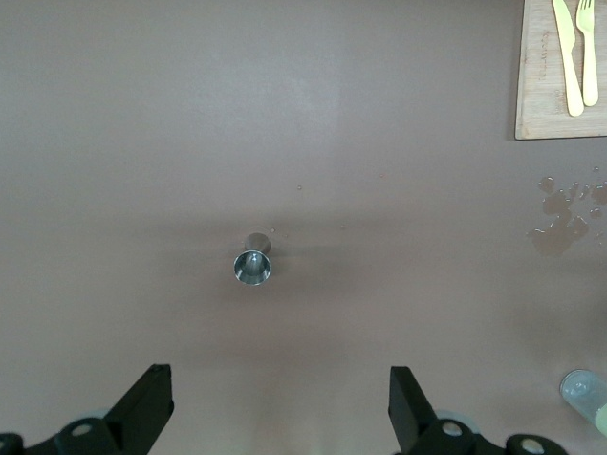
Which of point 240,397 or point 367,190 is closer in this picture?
point 367,190

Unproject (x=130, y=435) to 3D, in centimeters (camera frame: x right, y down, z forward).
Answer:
(-5.4, 6.5, 11.5)

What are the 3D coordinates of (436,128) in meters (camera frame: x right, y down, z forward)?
(0.204, -0.152, 0.567)

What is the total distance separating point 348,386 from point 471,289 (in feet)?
0.910

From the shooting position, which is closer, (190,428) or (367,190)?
(367,190)

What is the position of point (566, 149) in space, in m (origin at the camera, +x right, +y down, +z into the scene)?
(0.421, -0.125, 0.586)

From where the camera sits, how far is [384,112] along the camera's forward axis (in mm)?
558

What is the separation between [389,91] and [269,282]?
13.82 inches

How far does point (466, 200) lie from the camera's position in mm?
596

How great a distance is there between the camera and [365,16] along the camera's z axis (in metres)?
0.527

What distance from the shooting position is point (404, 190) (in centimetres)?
58.7

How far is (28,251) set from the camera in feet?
1.879

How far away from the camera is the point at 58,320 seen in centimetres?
60.0

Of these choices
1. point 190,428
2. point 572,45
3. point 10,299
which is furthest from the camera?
point 190,428

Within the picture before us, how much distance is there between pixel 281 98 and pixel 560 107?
1.379 ft

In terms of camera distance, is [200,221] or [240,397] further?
[240,397]

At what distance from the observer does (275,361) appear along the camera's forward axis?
64.1 centimetres

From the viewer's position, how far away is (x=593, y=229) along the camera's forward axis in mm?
620

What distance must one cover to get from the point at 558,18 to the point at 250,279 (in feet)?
1.873

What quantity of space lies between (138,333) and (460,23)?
2.279ft

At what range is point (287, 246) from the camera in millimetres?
596

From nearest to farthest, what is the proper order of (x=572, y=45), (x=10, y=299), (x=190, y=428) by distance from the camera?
(x=572, y=45), (x=10, y=299), (x=190, y=428)

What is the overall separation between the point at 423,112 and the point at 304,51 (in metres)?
0.200
